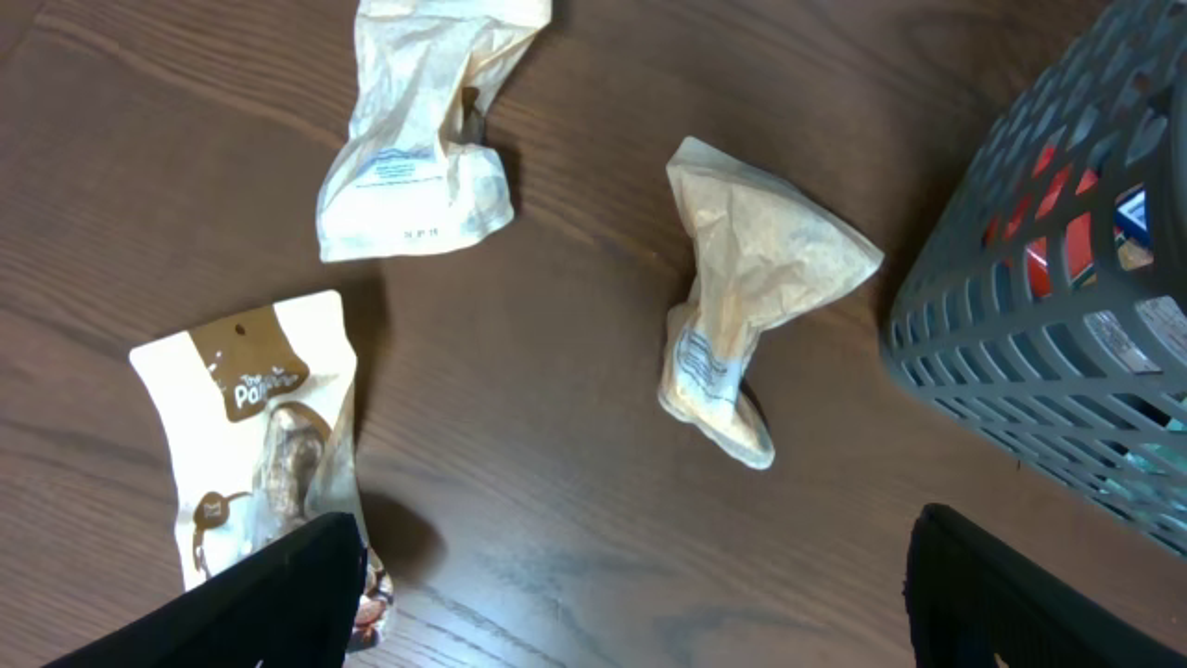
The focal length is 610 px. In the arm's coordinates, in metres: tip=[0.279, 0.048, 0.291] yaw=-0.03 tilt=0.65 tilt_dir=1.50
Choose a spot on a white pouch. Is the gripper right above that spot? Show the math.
White pouch: at (414, 197)
Going straight down, the gripper lands at: (578, 477)
Error right in the picture: about -0.104 m
Error up in the picture: about 0.168 m
Picture right, in the arm's axes = (cos(yaw), sin(yaw)) = (cos(-0.03), sin(-0.03)) = (1.000, -0.030)
Picture up, in the arm's axes = (-sin(yaw), cos(yaw)) = (0.030, 1.000)
Move = error right * picture right + error up * picture up = -0.104 * (1.000, -0.030) + 0.168 * (0.030, 1.000) = (-0.099, 0.171) m
New position = tip + move = (0.279, 0.048) + (-0.099, 0.171) = (0.180, 0.219) m
Distance to move = sqrt((-0.099)^2 + 0.171^2) = 0.198 m
Lined up (within 0.02 m)? 0.198 >= 0.02, so no
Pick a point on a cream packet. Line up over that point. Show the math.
Cream packet: at (785, 258)
Going straight down, the gripper lands at: (578, 477)
Error right in the picture: about 0.129 m
Error up in the picture: about 0.138 m
Picture right, in the arm's axes = (cos(yaw), sin(yaw)) = (cos(-0.03), sin(-0.03)) = (1.000, -0.030)
Picture up, in the arm's axes = (-sin(yaw), cos(yaw)) = (0.030, 1.000)
Move = error right * picture right + error up * picture up = 0.129 * (1.000, -0.030) + 0.138 * (0.030, 1.000) = (0.133, 0.134) m
New position = tip + move = (0.279, 0.048) + (0.133, 0.134) = (0.412, 0.182) m
Distance to move = sqrt(0.133^2 + 0.134^2) = 0.189 m
Lined up before moving (within 0.02 m)? 0.189 >= 0.02, so no
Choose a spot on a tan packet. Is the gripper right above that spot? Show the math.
Tan packet: at (249, 377)
Going straight down, the gripper lands at: (578, 477)
Error right in the picture: about -0.211 m
Error up in the picture: about 0.060 m
Picture right, in the arm's axes = (cos(yaw), sin(yaw)) = (cos(-0.03), sin(-0.03)) = (1.000, -0.030)
Picture up, in the arm's axes = (-sin(yaw), cos(yaw)) = (0.030, 1.000)
Move = error right * picture right + error up * picture up = -0.211 * (1.000, -0.030) + 0.060 * (0.030, 1.000) = (-0.209, 0.066) m
New position = tip + move = (0.279, 0.048) + (-0.209, 0.066) = (0.070, 0.114) m
Distance to move = sqrt((-0.209)^2 + 0.066^2) = 0.219 m
Lined up (within 0.02 m)? 0.219 >= 0.02, so no
